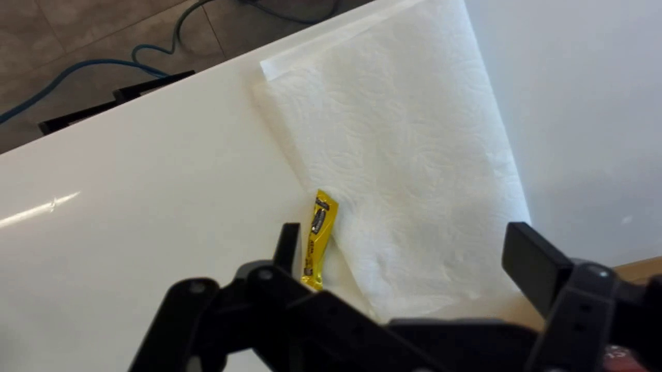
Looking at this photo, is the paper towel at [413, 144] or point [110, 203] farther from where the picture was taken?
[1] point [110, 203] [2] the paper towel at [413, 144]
[1]

